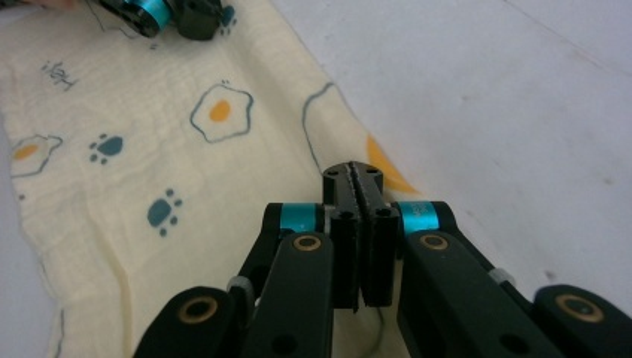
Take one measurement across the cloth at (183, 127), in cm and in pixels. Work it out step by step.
Physical size ≈ 15.0 cm
Opposite edges: (21, 217), (310, 58)
Size in pixels = √((310 − 21)² + (217 − 58)²) = 330 px
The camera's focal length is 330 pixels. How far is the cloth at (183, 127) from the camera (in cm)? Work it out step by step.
Distance = focal length × physical size ÷ size in pixels = 330 × 15.0 ÷ 330 = 15.0 cm
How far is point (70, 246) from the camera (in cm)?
13.5
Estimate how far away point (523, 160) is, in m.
0.106
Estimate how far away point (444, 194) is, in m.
0.108
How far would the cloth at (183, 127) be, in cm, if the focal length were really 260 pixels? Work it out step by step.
Distance = focal length × physical size ÷ size in pixels = 260 × 15.0 ÷ 330 = 11.8 cm
